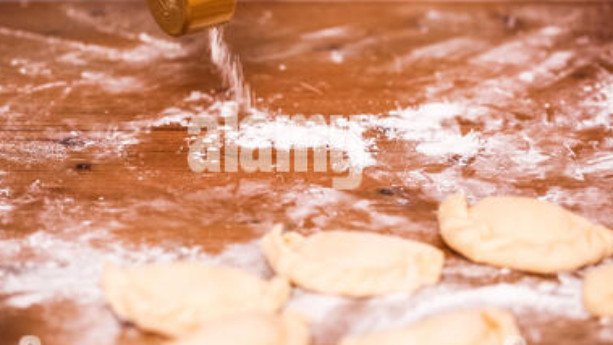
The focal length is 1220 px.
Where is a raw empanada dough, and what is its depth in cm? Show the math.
Position in the image: (188, 295)
Endpoints: (105, 295), (288, 293)
Size in pixels = sqrt((288 - 105)**2 + (295 - 293)**2) = 183 px
Actual size ~ 12.5 cm
Distance = focal length * actual size / size in pixels = 1220 * 12.5 / 183 = 83.3 cm
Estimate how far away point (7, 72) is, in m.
1.164
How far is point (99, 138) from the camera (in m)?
1.042
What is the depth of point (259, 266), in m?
0.884
